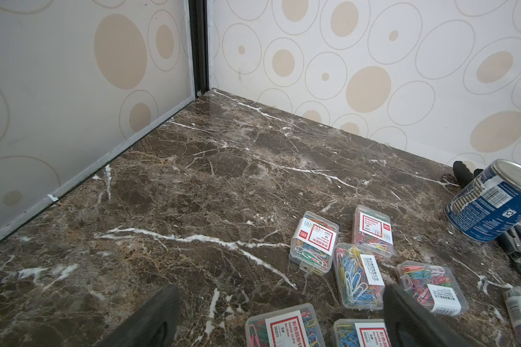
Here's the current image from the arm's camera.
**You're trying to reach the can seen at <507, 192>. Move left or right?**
Right

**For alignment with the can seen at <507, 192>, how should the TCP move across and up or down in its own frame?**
0.346 m right, 0.066 m down

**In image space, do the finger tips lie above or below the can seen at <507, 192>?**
Below

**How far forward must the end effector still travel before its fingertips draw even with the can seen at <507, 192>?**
Approx. 0.205 m

